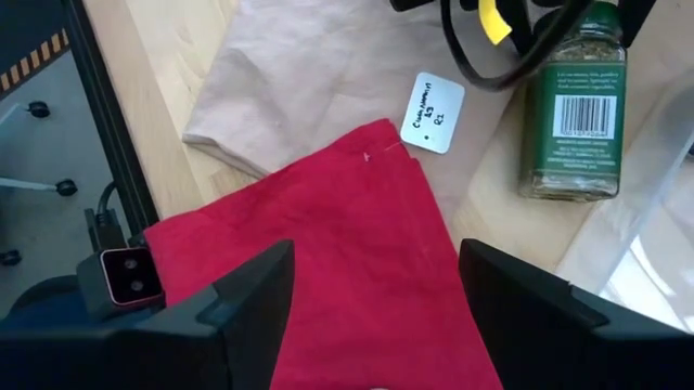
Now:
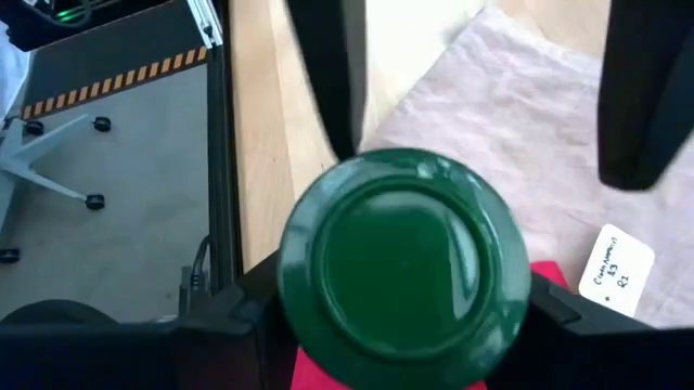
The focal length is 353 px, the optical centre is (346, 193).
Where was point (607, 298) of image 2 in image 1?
[426, 137]
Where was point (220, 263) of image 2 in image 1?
[129, 200]
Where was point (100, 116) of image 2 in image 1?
[33, 101]
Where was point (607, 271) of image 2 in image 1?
[424, 114]
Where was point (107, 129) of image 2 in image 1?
[46, 113]
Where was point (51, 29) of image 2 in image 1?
out of view
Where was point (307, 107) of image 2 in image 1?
[163, 36]
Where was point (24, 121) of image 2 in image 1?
out of view
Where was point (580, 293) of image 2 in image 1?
[402, 138]
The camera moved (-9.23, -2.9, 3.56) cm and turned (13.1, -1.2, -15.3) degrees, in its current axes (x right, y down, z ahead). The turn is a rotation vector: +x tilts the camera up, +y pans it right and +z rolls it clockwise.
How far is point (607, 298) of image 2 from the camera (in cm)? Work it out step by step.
Same point in image 1: (426, 137)
Lens distortion: small
Corrected for the turn = (426, 137) rotated by (-13.1, 1.2, 15.3) degrees = (435, 241)
Parallax in x = 435 - 607 = -172 px
Pixels from centre = 435 - 346 = 89 px
Depth = (focal length * move right - pixels from centre * move ahead) / parallax = (353 * (-9.23) - 89 * 3.56) / (-172) = (-3258.19 - 316.84) / (-172) = -3575.03 / (-172) = 20.8 cm
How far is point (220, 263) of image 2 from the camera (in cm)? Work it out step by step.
Same point in image 1: (129, 200)
Lens distortion: small
Corrected for the turn = (129, 200) rotated by (-13.1, 1.2, 15.3) degrees = (132, 223)
Parallax in x = 132 - 220 = -88 px
Pixels from centre = 132 - 346 = -214 px
Depth = (focal length * move right - pixels from centre * move ahead) / parallax = (353 * (-9.23) - (-214) * 3.56) / (-88) = (-3258.19 - (-761.84)) / (-88) = -2496.35 / (-88) = 28.4 cm
